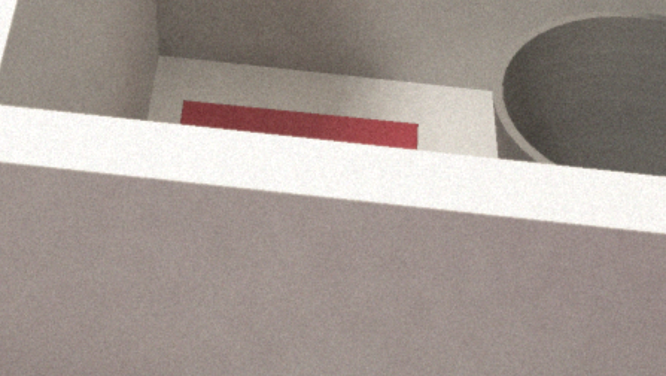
### From this vantage point, how far off is the point at (x=420, y=305)? In cm, please.
28.2

### In this picture, how far from the camera is the point at (x=461, y=197)? In cm, please.
24.8

### Tell me if the point at (x=577, y=372) is beyond 16 cm from the camera. Yes or no?
yes

### Does the point at (x=665, y=190) sit beyond the 20 cm mark from the camera? Yes or no?
yes

### How far does the camera sit from the point at (x=5, y=257)? In cm, please.
27.8

### Please tell me whether the point at (x=400, y=179) or the point at (x=210, y=23) is farther from the camera.
point at (x=210, y=23)

### What's the straight distance from the point at (x=5, y=257) over to the point at (x=210, y=23)? In cm, please.
24.2

